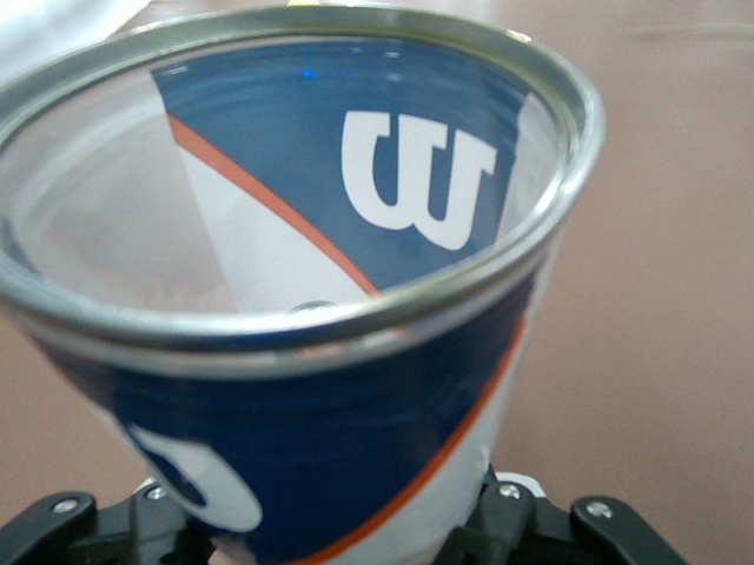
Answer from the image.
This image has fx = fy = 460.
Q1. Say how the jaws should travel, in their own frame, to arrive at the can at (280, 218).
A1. left 25 millimeters, then up 87 millimeters, then forward 6 millimeters

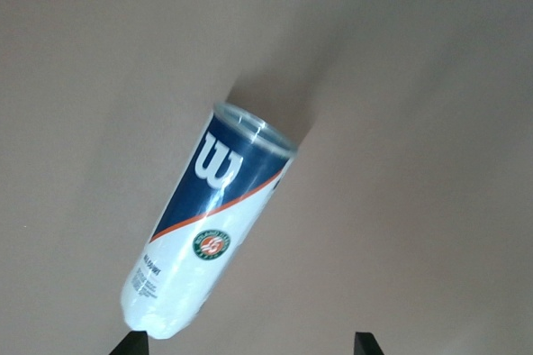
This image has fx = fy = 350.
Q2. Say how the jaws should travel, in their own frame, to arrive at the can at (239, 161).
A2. left 14 millimeters, then up 96 millimeters, then forward 90 millimeters

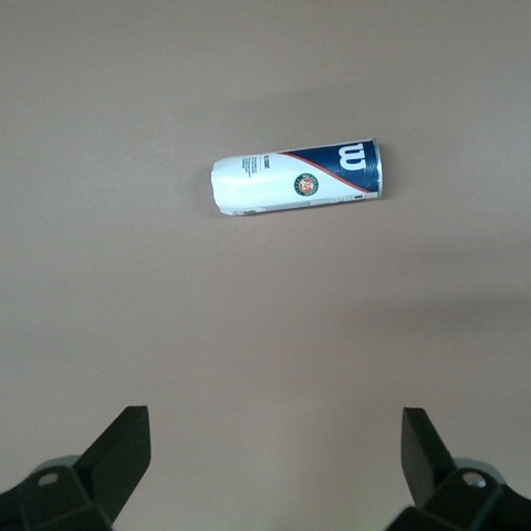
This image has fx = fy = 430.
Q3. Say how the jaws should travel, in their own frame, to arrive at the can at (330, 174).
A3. right 42 millimeters, then up 147 millimeters, then forward 370 millimeters

